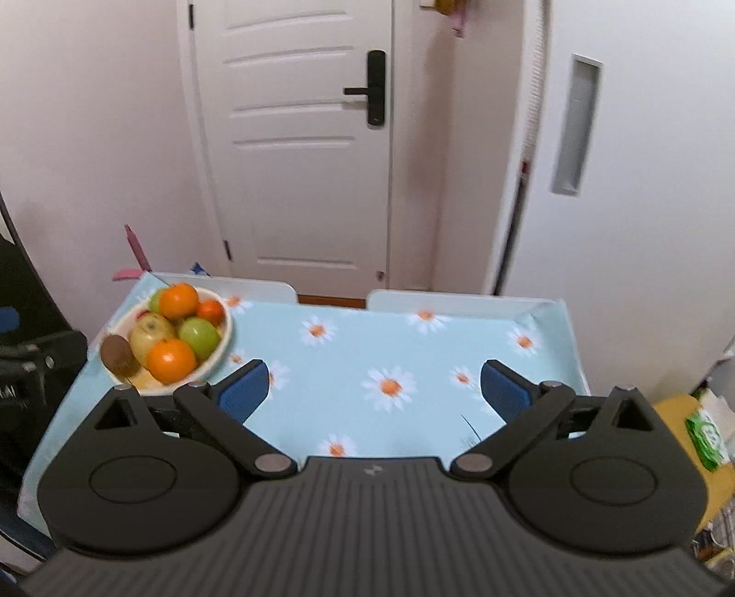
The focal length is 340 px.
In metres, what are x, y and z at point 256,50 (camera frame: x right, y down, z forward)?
(-0.423, -0.844, 0.991)

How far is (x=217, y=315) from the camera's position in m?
0.431

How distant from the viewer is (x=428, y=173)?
1237mm

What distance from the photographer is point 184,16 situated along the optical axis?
86.8cm

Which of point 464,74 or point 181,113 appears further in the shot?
point 181,113

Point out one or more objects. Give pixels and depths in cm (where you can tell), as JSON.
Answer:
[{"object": "bowl", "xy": [225, 335], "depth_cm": 40.3}, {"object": "bare cloth", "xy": [368, 349], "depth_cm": 43.6}, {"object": "green packet", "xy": [708, 436]}]

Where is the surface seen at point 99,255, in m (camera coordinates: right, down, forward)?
(-0.832, -0.080, 0.802)

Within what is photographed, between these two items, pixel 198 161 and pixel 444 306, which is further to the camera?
pixel 198 161

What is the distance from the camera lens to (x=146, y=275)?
0.481 meters

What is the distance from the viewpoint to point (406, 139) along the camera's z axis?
3.814 feet

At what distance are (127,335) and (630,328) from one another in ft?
3.043

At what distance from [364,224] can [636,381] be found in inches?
44.99

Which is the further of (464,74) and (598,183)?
(464,74)

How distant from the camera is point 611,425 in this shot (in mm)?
62

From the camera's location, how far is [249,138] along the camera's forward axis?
1.213m

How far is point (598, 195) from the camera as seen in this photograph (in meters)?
0.417

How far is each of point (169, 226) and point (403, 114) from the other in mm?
983

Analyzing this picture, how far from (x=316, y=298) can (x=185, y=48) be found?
1301 mm
